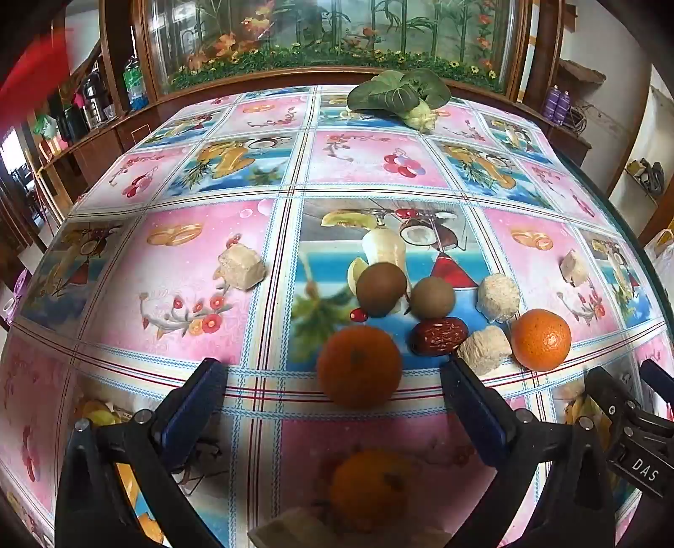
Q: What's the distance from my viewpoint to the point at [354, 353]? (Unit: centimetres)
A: 8.8 centimetres
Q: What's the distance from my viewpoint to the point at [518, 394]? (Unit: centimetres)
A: 10.1 centimetres
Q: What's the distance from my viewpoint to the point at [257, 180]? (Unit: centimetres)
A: 20.5 centimetres
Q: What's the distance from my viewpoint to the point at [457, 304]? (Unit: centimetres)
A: 13.4 centimetres
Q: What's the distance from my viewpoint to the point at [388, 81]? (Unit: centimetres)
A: 27.4 centimetres
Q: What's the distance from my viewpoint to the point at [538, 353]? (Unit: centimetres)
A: 9.3 centimetres
